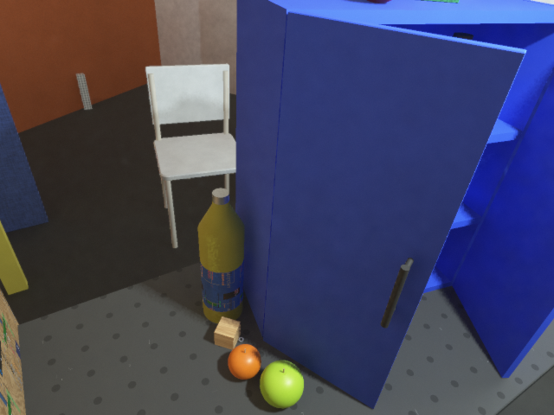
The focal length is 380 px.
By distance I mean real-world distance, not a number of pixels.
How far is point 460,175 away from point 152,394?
0.63m

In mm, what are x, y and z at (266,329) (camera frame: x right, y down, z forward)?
(-22, 246, 771)

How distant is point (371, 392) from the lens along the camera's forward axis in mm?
677

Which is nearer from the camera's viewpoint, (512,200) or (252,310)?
(512,200)

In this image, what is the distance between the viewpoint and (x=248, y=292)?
0.87m

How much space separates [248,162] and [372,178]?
28.7cm

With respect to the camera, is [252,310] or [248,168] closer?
[248,168]

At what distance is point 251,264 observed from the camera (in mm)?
798

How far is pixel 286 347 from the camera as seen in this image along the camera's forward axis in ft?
2.49

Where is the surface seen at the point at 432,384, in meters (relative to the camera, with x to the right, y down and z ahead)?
(0.300, 0.343, 0.748)

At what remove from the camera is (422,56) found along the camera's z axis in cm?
38.3

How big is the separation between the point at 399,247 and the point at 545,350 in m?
0.59

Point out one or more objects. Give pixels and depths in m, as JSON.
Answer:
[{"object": "cube", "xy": [227, 333], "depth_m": 0.760}, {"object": "bottle", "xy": [222, 258], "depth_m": 0.714}]

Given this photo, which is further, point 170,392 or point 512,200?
point 512,200

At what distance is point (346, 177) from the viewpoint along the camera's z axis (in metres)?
0.50

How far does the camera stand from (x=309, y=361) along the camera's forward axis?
0.74 metres

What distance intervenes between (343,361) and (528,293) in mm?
359

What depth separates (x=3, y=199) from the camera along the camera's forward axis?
1.98 meters
